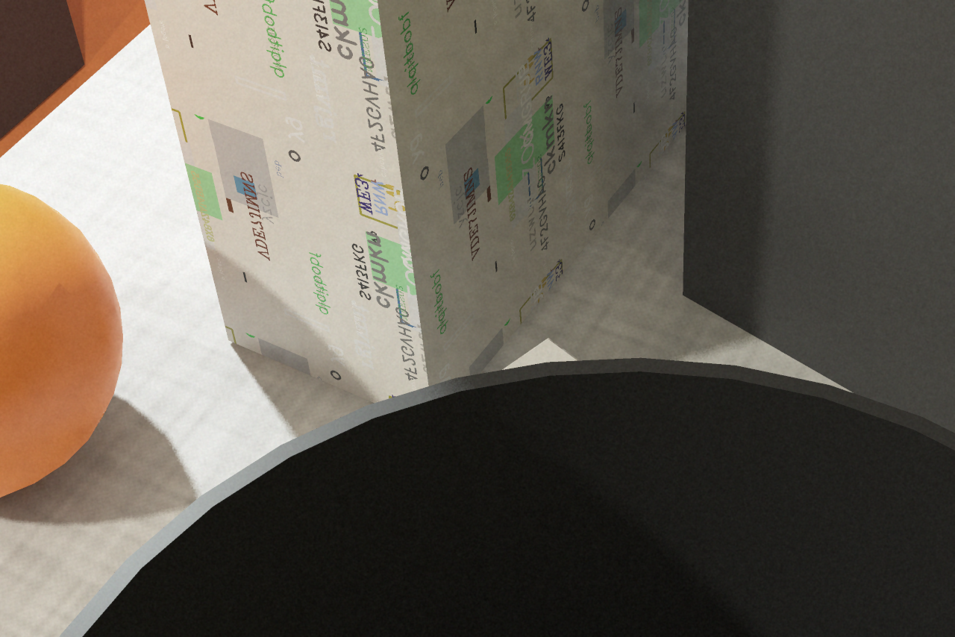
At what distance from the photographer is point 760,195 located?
373 millimetres

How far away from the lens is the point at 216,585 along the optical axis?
0.864 feet

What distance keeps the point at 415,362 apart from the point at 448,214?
0.120ft

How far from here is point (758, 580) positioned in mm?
296

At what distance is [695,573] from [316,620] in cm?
6.7

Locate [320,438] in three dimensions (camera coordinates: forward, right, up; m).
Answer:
(0.262, -0.024, -0.018)

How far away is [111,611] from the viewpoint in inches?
9.59

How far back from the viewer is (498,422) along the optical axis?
274 millimetres

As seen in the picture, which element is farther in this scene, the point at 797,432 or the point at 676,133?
the point at 676,133

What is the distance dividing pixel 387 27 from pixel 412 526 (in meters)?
0.093

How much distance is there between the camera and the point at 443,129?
345 mm

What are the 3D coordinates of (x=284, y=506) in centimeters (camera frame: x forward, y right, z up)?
(26.5, -3.0, -2.9)

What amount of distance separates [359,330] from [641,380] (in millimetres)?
123

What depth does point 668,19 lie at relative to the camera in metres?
0.426

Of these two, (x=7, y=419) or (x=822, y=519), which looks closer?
(x=822, y=519)

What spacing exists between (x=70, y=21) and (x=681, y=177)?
4.809 ft

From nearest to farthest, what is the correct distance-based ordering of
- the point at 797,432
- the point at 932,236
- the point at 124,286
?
the point at 797,432 < the point at 932,236 < the point at 124,286

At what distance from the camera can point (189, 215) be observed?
1.475 ft

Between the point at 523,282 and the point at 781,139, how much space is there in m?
0.076

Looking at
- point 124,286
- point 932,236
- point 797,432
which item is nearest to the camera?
point 797,432

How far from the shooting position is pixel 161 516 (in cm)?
37.7

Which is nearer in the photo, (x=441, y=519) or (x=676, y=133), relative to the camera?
(x=441, y=519)

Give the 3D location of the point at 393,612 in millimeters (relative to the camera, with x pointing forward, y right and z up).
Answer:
(296, -15, -51)
